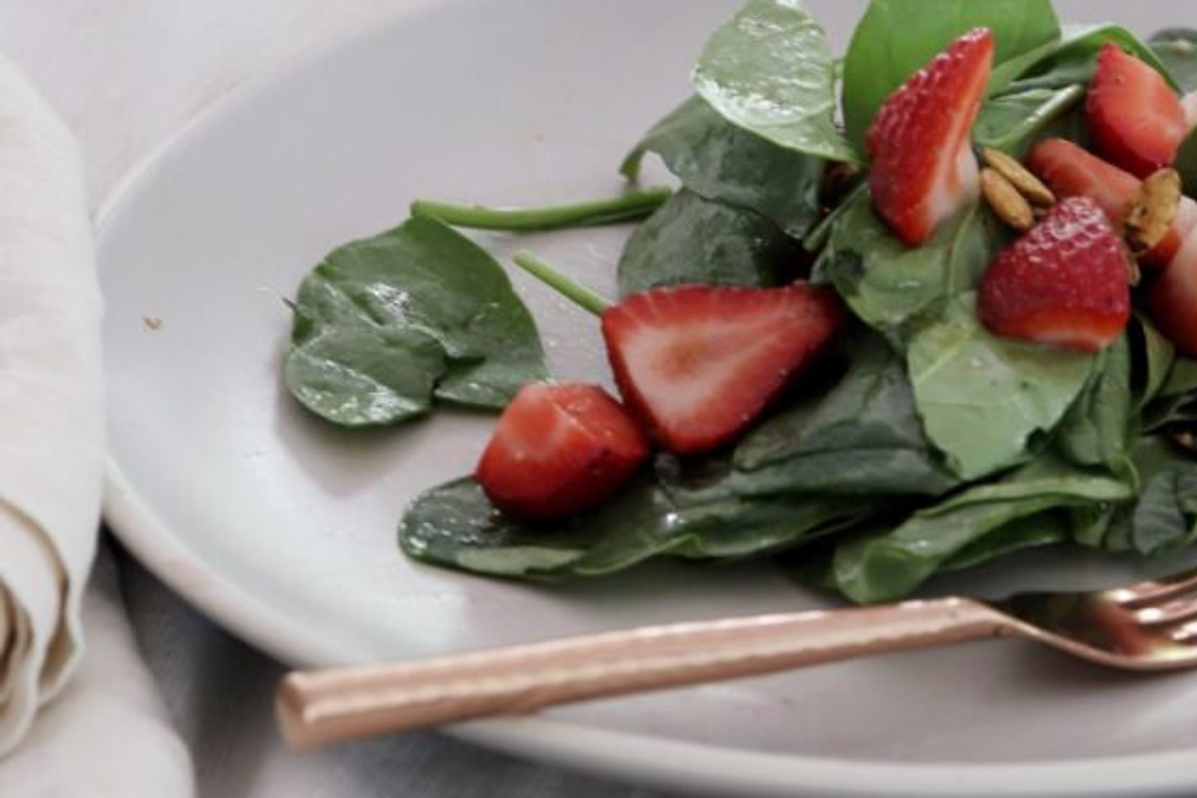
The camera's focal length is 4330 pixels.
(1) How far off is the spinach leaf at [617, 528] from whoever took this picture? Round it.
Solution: ~70 cm
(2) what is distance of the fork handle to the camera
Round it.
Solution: ~62 cm
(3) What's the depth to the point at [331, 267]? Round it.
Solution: ~78 cm
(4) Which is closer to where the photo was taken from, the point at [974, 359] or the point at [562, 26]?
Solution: the point at [974, 359]
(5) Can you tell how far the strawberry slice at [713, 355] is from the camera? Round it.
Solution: ~72 cm
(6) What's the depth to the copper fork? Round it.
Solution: ~63 cm
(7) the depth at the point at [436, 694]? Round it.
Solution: ~61 cm
